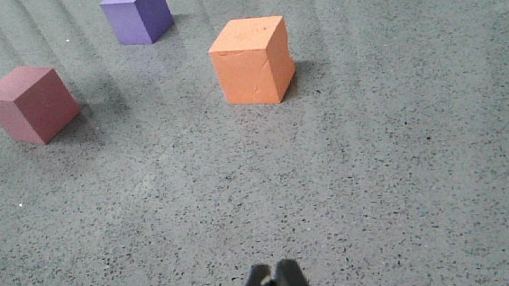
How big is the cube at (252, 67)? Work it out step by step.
Real size ≈ 8.4 cm
Edge pixels: (248, 18), (255, 102)
Size in pixels = sqrt((255 - 248)^2 + (102 - 18)^2) = 84 px
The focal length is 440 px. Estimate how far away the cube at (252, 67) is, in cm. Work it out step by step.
Distance from the camera = focal length * real size / size in pixels = 440 * 8.4 / 84 = 44.0 cm
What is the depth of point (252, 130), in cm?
42.1
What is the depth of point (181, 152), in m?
0.422
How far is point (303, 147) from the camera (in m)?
0.387
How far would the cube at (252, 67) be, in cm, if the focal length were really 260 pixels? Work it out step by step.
Distance from the camera = focal length * real size / size in pixels = 260 * 8.4 / 84 = 26.0 cm
